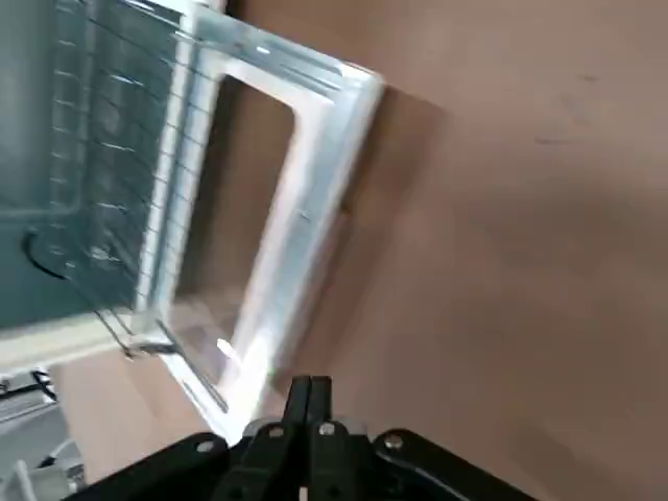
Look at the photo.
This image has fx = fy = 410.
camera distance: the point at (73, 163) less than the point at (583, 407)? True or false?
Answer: False.
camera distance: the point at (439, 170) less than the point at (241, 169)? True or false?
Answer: True.
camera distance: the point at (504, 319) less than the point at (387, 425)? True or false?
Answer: True.
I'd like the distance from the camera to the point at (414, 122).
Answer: 209 mm.
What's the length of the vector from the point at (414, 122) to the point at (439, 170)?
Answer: 29 mm.
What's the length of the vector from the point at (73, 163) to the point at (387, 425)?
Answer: 441 mm.
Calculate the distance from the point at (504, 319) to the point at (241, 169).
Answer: 217 mm.
